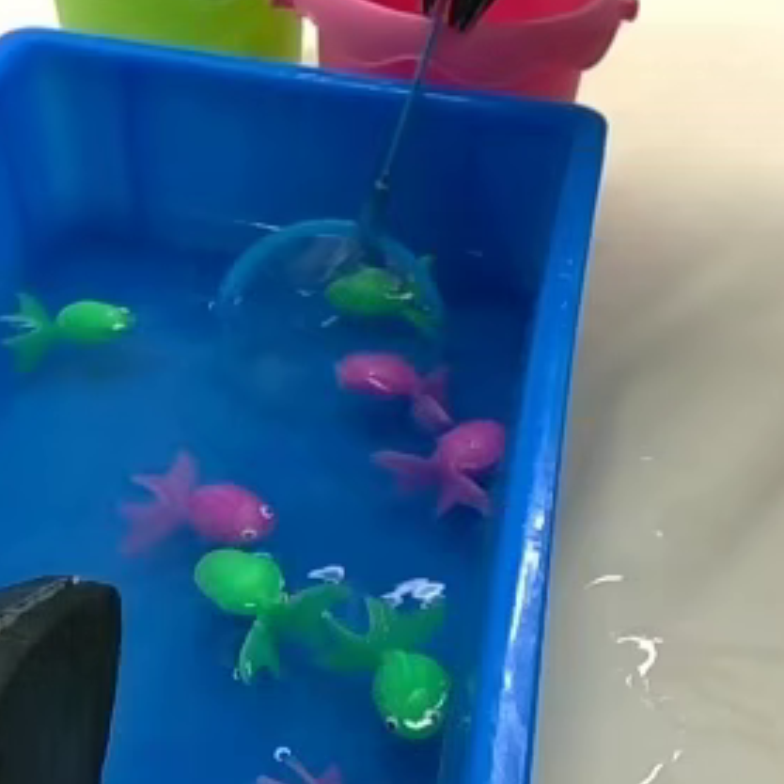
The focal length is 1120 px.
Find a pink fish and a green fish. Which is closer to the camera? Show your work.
Pink fish: at (224, 511), depth ≈ 28.1 cm
Green fish: at (86, 325), depth ≈ 33.9 cm
Comparison: 28.1 < 33.9
Closer: pink fish
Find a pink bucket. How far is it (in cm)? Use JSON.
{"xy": [525, 46], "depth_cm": 37.3}
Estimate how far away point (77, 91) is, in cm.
36.5
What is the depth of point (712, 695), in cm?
28.4
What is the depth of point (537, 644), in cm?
20.2
